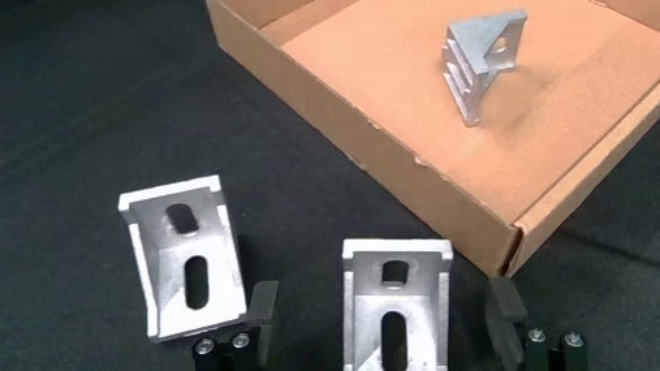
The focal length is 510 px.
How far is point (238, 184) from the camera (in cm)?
23.3
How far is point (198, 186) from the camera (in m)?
0.181
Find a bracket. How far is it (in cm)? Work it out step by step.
Location: (481, 47)
Edge pixels: (463, 120), (488, 17)
Apparent size = √((488 − 463)² + (120 − 17)²) = 106 px
Real size ≈ 5.3 cm
Depth = focal length × real size / apparent size = 510 × 5.3 / 106 = 25.5 cm
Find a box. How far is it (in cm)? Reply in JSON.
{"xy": [339, 18], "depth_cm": 31.3}
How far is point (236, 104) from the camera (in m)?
0.266
